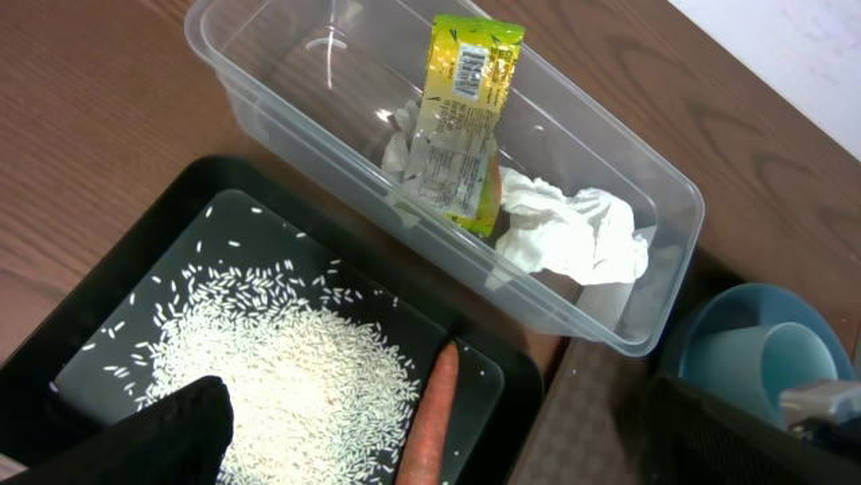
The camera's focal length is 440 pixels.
What lateral offset separates the light blue cup seen at column 751, row 363 from the gripper's fingertips?

Right: 220mm.

what sideways move puts the gripper in line with the white tissue seen at column 569, row 236?

Right: 96mm.

Say the move that gets the fingers lined up with the black tray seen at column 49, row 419.

Left: 215mm and down: 123mm.

Can you tell me the distance from the gripper's fingers to the orange carrot?

211mm.

How far is the light blue cup seen at column 751, row 363 beyond where the jaws currently end, along the gripper axis?

162mm.

Report the distance the black tray lies ahead of the fingertips along the gripper's heading.

103mm.

